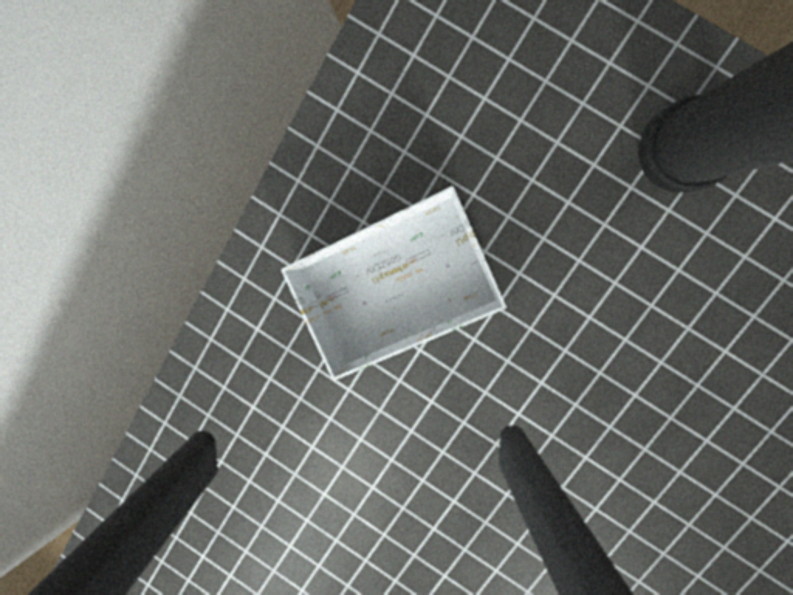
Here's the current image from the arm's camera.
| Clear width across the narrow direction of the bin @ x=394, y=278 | 12.5 centimetres |
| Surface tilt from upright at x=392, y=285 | 90 degrees |
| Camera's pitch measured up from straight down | 10 degrees |
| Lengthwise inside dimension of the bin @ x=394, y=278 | 19.0 centimetres |
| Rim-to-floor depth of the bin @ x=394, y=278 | 5.3 centimetres |
